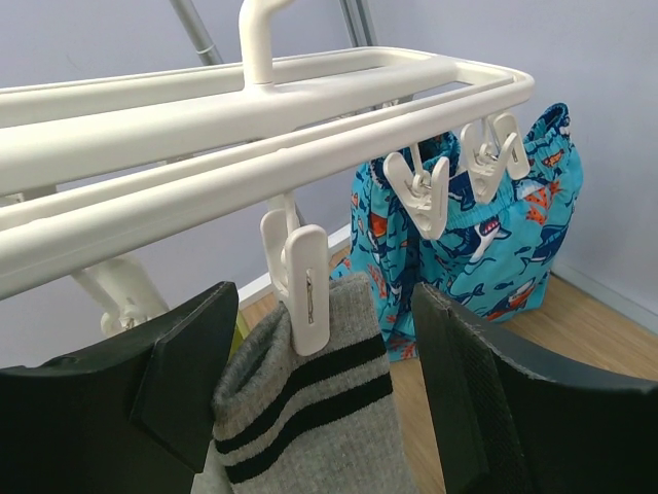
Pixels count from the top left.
> Point [576, 75] is how far from the camera (m)?
0.390
> Depth check: which is nearer the camera, point [616, 73] or point [120, 435]?
point [120, 435]
> i need the depth for point [584, 193]
(Unit: m)
0.461
> Please tell me the depth of point [250, 414] as seen from the camera. (Unit: m)
0.126
